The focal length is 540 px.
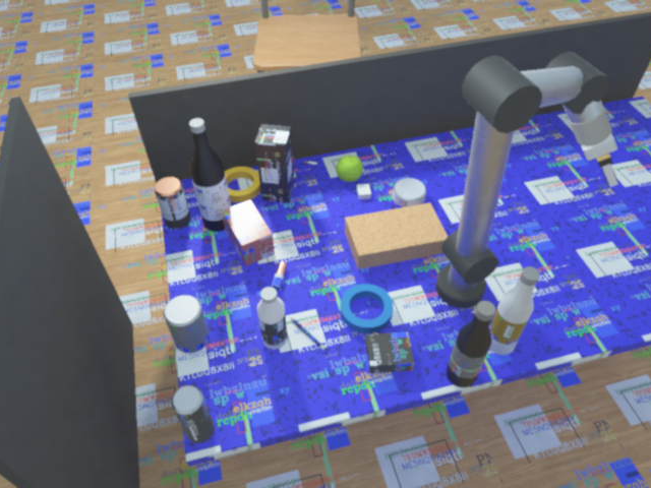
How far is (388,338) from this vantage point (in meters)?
1.106

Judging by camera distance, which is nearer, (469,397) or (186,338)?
(186,338)

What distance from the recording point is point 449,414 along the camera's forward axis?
167.4cm

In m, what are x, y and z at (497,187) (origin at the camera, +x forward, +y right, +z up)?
(0.946, 0.299, 0.098)

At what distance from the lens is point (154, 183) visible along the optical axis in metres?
2.373

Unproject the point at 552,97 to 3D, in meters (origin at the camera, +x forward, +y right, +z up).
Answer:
(0.903, 0.375, 0.243)

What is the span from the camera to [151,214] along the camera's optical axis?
7.380ft

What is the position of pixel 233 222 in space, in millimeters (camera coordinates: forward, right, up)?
(1264, -215, 51)

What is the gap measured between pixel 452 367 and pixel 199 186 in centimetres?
67.3

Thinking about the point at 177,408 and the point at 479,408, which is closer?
the point at 177,408

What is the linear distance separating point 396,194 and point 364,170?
0.502ft

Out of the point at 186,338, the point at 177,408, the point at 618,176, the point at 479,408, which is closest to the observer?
the point at 177,408

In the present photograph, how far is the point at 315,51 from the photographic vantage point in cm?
221.4

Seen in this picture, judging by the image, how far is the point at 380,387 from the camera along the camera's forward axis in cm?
106.9

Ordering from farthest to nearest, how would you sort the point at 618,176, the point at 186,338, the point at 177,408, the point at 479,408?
the point at 479,408, the point at 618,176, the point at 186,338, the point at 177,408

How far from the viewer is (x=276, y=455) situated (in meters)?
1.590

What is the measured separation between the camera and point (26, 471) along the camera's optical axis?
85.6 centimetres

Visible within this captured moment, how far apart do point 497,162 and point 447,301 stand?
394mm

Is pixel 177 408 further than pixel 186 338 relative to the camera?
No

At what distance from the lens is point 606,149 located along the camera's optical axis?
1066mm

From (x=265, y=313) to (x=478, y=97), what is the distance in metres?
0.540

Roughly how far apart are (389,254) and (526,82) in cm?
55.3

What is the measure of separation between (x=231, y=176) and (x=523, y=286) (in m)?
0.818
